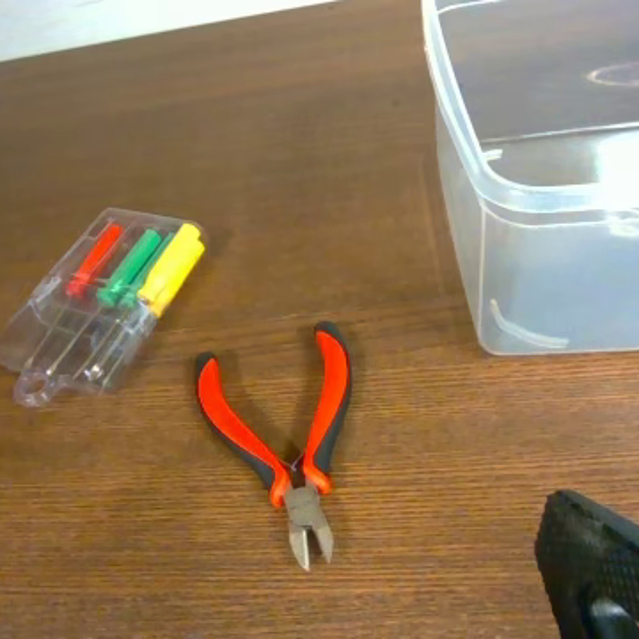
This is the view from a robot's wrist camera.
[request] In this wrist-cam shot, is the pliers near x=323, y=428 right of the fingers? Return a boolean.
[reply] True
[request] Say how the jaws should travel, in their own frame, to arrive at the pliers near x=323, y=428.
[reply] 2.3 centimetres to the right, 7.0 centimetres down, 12.1 centimetres forward
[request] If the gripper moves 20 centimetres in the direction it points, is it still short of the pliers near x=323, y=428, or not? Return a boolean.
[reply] False
